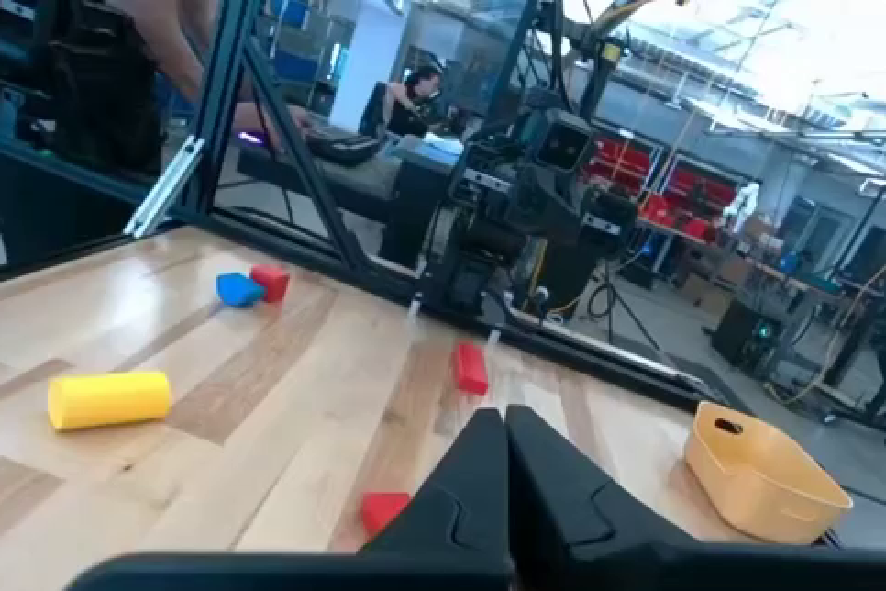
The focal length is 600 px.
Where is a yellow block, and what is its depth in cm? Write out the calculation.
Pixel: (101, 401)
Edge pixels: (106, 374), (111, 422)
Apparent size = sqrt((111 - 106)**2 + (422 - 374)**2) = 48 px
Physical size ~ 2.8 cm
Depth = focal length * physical size / apparent size = 600 * 2.8 / 48 = 35.0 cm
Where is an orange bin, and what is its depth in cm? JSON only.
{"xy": [773, 492], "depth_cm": 50.0}
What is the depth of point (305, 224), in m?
0.874
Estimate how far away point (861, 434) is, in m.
4.039
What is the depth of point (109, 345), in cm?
43.6
